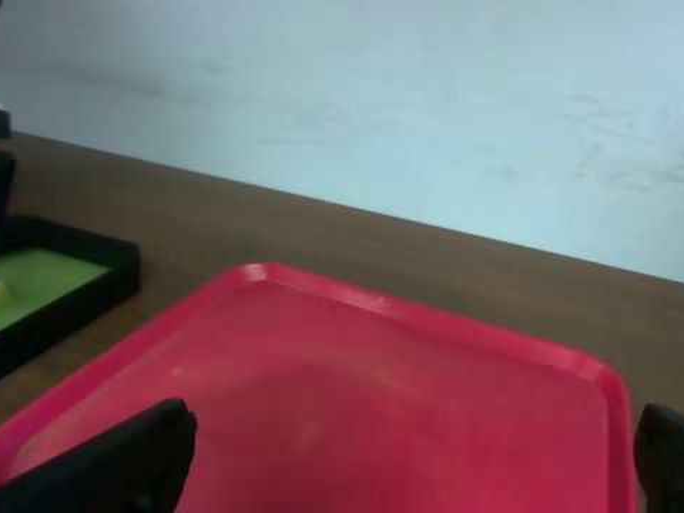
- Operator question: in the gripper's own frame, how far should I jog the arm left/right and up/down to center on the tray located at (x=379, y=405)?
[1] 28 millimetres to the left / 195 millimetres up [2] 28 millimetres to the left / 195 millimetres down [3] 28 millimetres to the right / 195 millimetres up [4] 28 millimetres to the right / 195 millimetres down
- [2] 28 millimetres to the left / 195 millimetres down
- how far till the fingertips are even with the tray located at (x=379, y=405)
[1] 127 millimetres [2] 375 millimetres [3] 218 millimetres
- [3] 218 millimetres
